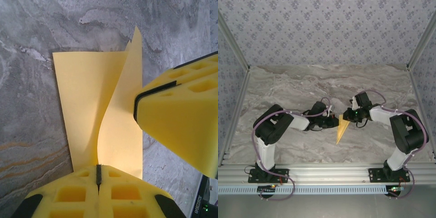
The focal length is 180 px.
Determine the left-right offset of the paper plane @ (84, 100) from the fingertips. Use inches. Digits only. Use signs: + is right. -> -0.3
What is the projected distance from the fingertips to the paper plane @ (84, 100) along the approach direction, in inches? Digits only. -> 0.7
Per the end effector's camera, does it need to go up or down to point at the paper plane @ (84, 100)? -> up
